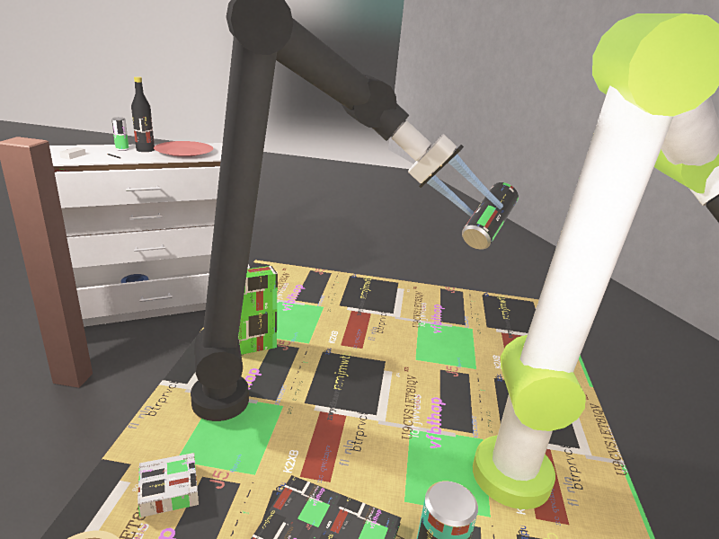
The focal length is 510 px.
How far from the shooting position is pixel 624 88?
0.53 m

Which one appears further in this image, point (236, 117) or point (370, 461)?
point (370, 461)

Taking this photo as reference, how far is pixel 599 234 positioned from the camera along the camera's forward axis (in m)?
0.60

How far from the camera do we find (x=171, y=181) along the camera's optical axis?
2.08 metres

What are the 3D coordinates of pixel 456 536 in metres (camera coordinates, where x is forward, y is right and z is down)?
(0.620, 0.116, 0.322)

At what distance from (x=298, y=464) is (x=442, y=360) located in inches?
16.15

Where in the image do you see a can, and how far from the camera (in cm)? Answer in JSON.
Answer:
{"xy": [490, 216], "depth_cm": 87.8}

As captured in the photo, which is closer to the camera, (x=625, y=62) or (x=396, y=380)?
(x=625, y=62)

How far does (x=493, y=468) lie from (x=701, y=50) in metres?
0.62

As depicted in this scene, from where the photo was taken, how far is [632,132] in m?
0.55

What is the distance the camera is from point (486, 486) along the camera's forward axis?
0.79 metres

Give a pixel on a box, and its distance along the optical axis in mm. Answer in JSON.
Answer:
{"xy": [259, 311], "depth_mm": 1036}

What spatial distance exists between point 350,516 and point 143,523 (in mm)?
287

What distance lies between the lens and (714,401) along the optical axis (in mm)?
2188

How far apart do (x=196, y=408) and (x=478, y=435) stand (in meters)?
0.50

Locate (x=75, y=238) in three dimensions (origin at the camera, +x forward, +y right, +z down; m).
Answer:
(2.103, -1.162, -0.127)

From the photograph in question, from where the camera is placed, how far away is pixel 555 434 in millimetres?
931

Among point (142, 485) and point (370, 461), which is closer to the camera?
point (142, 485)

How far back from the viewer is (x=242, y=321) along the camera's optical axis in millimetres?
1028
